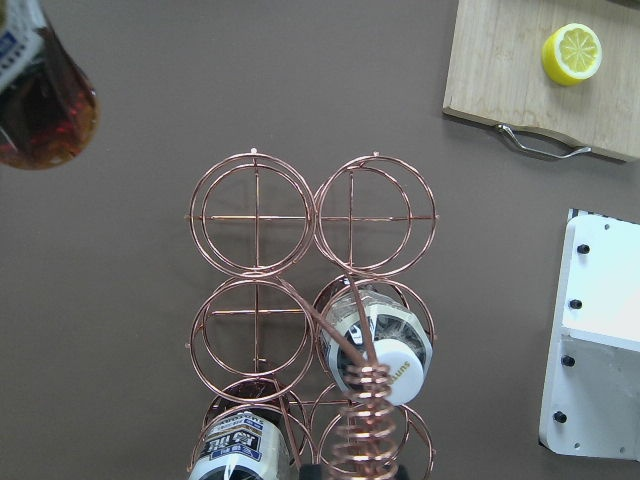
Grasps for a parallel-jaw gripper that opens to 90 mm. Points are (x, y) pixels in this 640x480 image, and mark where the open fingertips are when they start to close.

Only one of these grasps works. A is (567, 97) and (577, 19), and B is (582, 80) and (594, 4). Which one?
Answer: A

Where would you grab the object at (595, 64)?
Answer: [[551, 22], [585, 90]]

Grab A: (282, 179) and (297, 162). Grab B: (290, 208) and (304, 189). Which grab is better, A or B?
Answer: A

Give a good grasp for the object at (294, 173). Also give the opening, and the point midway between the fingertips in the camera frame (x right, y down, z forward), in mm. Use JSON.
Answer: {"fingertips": [[277, 178], [294, 157]], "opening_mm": 26, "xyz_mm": [-33, -72, 446]}

